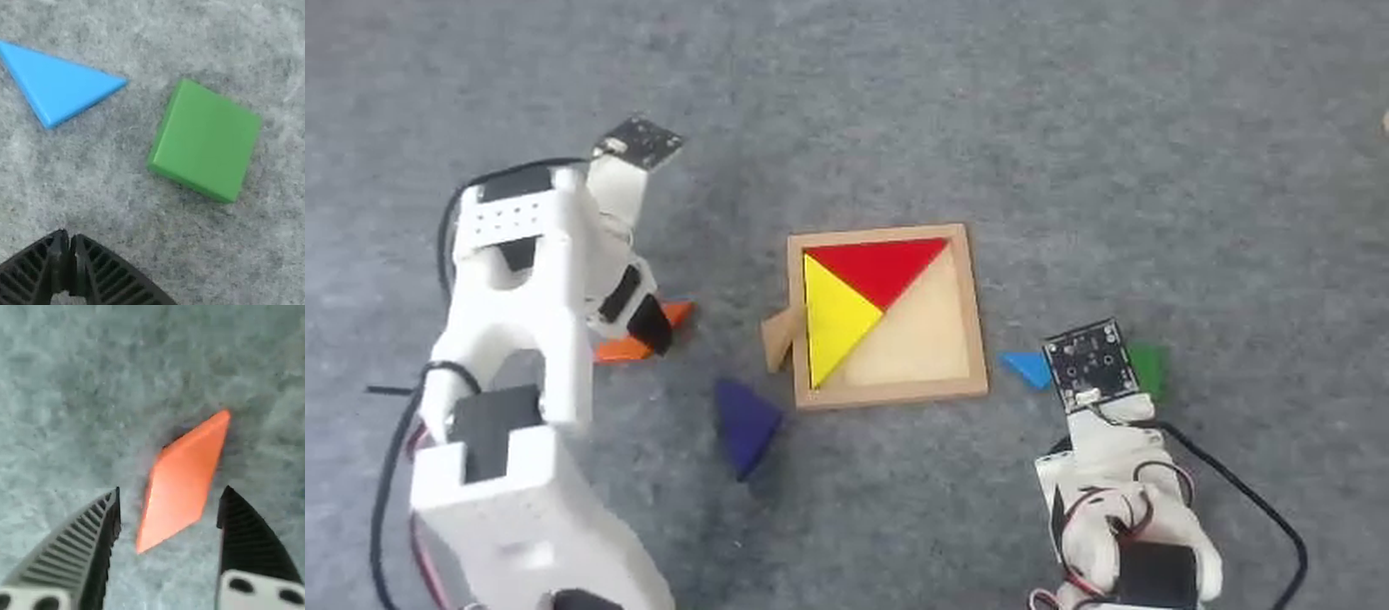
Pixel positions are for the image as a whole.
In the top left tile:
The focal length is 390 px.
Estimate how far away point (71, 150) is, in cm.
14.2
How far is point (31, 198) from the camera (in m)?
0.14
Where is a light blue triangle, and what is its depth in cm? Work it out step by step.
Position in the image: (57, 87)
Opposite edges: (42, 124), (62, 59)
Apparent size = sqrt((62 - 42)^2 + (124 - 59)^2) = 68 px
Real size: about 2.4 cm
Depth = focal length * real size / apparent size = 390 * 2.4 / 68 = 13.8 cm
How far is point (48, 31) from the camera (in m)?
0.15
